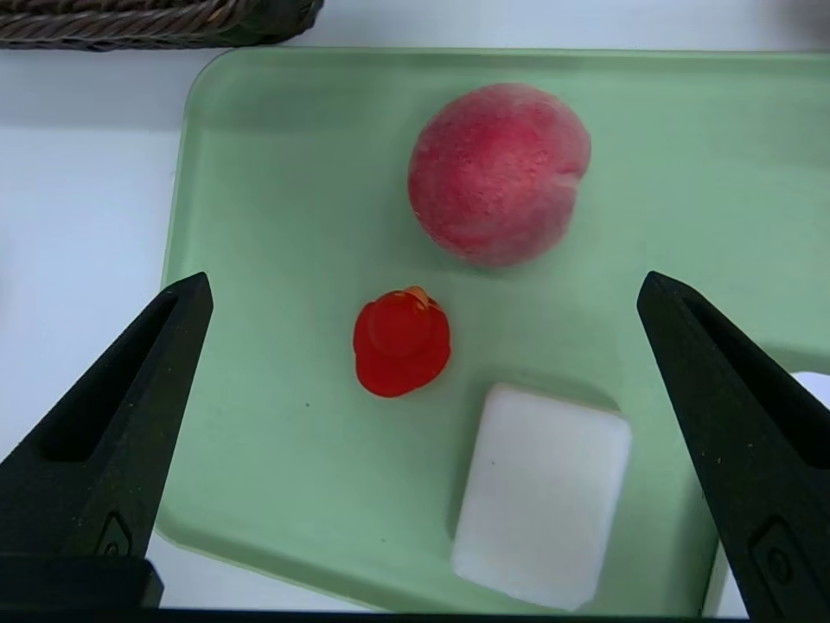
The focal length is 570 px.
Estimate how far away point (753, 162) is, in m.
0.24
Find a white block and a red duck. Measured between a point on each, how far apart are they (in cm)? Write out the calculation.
White block: at (542, 492), depth ≈ 23.1 cm
Red duck: at (403, 341), depth ≈ 24.1 cm
Difference in the image plane ≈ 8.4 cm
Depth difference = 24.1 - 23.1 = 1.0 cm
Distance = √(difference in the image plane² + depth difference²) = √(8.4² + 1.0²) = 8.5 cm
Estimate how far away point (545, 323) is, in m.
0.26
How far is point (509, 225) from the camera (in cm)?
20.3
